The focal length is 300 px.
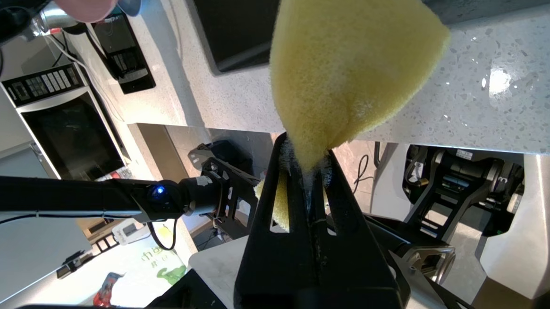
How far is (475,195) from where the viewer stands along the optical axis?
0.90 m

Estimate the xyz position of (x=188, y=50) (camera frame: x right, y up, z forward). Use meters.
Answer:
(-0.158, 0.190, 0.548)

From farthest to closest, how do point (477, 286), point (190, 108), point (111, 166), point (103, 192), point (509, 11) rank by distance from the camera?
point (111, 166), point (477, 286), point (190, 108), point (103, 192), point (509, 11)

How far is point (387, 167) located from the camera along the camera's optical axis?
1.12 metres

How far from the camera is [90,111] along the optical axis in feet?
4.15

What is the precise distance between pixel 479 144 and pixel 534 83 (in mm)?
60

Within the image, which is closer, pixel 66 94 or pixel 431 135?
pixel 431 135

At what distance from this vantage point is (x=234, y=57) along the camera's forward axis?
53.6 cm

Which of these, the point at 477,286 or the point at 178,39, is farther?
the point at 477,286

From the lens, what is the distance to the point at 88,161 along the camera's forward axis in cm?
131.1

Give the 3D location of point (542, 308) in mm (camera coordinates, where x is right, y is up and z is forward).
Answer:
(810, -469, 923)

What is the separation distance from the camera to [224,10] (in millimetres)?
522

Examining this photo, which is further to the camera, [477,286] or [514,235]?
[477,286]

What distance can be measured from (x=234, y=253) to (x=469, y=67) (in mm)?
328

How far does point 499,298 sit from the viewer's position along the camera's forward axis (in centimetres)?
100.1

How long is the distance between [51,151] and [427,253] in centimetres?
134.9

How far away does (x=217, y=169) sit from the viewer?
71.7 cm

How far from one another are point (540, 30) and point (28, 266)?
1876 mm

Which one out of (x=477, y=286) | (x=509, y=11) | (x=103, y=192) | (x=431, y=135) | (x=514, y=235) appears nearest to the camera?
(x=509, y=11)

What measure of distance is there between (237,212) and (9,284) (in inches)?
53.91

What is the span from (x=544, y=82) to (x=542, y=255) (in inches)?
35.51

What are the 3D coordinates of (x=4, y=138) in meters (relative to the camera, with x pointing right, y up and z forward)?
(-1.242, 0.071, 1.364)

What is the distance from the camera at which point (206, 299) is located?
324 millimetres
